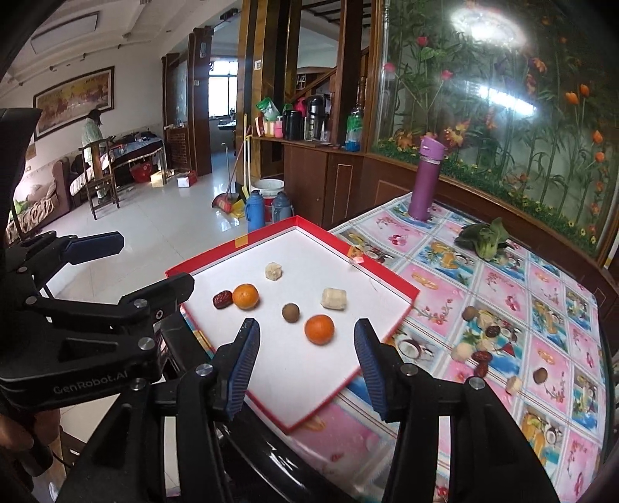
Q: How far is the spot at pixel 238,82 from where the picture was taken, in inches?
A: 68.6
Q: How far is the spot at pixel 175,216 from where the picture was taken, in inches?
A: 85.1
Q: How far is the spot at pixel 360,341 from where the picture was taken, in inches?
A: 4.2
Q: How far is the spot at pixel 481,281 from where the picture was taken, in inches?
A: 15.1
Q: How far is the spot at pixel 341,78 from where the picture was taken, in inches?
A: 49.0
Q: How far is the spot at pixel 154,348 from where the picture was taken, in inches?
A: 2.7
